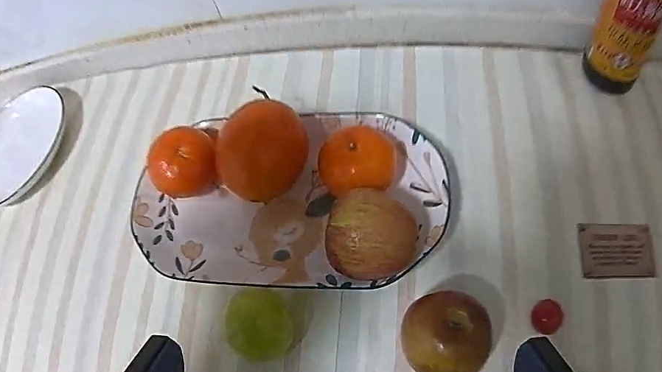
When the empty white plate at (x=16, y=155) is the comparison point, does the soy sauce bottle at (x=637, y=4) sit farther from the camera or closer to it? Closer
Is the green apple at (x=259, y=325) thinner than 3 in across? Yes
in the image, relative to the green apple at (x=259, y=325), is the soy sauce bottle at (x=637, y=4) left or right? Right
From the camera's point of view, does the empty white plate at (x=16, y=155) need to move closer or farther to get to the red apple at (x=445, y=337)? Closer
